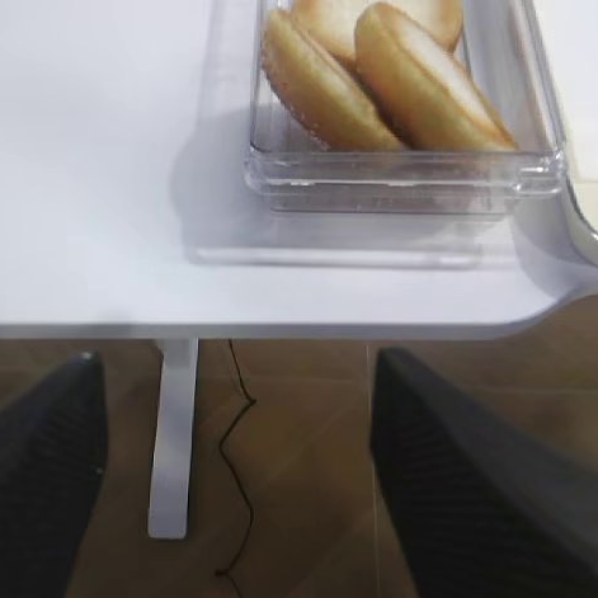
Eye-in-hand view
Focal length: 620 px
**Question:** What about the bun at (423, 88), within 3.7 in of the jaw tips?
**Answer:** no

